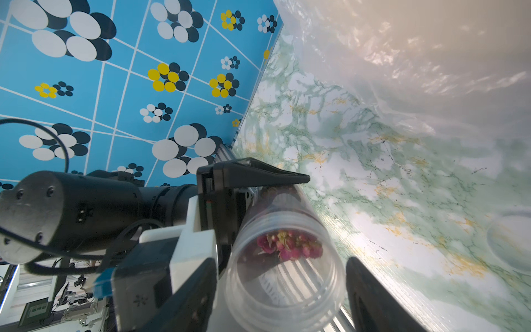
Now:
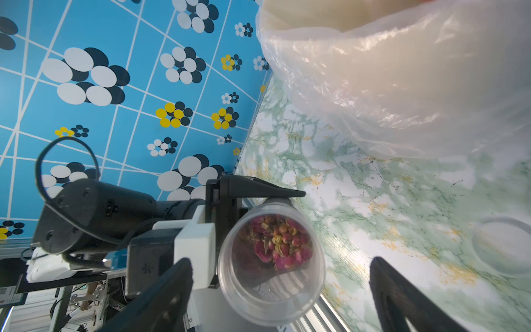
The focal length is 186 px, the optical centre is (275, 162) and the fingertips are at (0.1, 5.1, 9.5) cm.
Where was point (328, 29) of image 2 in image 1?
out of view
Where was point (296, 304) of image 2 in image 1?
[311, 313]
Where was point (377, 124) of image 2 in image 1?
[420, 89]
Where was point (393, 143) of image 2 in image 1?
[436, 116]
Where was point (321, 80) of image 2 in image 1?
[350, 25]
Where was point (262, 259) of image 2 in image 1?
[266, 252]
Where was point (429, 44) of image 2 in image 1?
out of view
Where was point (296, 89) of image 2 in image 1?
[312, 43]
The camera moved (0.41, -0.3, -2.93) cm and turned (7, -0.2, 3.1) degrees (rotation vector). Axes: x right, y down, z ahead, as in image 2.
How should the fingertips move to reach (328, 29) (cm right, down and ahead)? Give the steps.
In image 1: out of view, so can't triangulate
Estimated depth ≈ 12.6 cm
Right of the camera ≈ 3.5 cm
Down from the camera ≈ -8.4 cm
From the fingertips = (right, down, depth) - fingertips = (3.5, -8.4, 12.6) - (0.1, 5.1, 9.5) = (3.4, -13.5, 3.1) cm
Is that point where the fingertips would close? no
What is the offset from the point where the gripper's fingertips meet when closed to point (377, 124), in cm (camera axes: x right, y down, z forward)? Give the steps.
In image 1: (420, 89)
Lens distortion: small
With the camera's turn undone = (420, 89) rotated by (-7, 0.2, -3.1) degrees = (412, 107)
Shift in x = 412 - 377 = 35 px
Pixels from centre = 412 - 275 = 137 px
Depth = (focal length × move right - pixels from centre × move ahead) / shift = (186 × 0.41 - 137 × (-2.93)) / 35 = (76.26 - (-401.41)) / 35 = 477.67 / 35 = 13.6 cm
Right of the camera ≈ 7.4 cm
Down from the camera ≈ -2.6 cm
From the fingertips = (right, down, depth) - fingertips = (7.4, -2.6, 13.6) - (0.1, 5.1, 9.5) = (7.3, -7.7, 4.1) cm
Is that point where the fingertips would close? no
